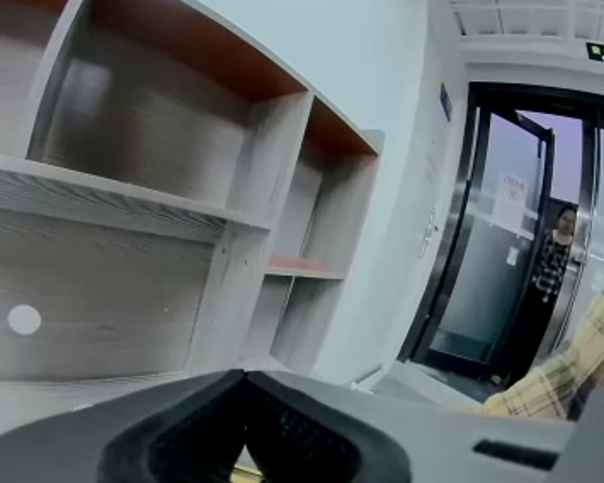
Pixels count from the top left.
Input: Pick the nearer of the spot at <188, 126> and the spot at <450, 344>.
Output: the spot at <188, 126>
Input: So how far away from us is the spot at <473, 170> in this picture (mm)?
Output: approximately 2023 millimetres
Input: Which of these two is further from the camera: the spot at <422, 97>, the spot at <198, 191>?
Output: the spot at <422, 97>
Input: Compared with the spot at <63, 385>, is the spot at <473, 320> closer to the camera?
Output: no
Input: What's the straight distance from the spot at <450, 344> over to the spot at <473, 320> (mm)?
Output: approximately 279 millimetres
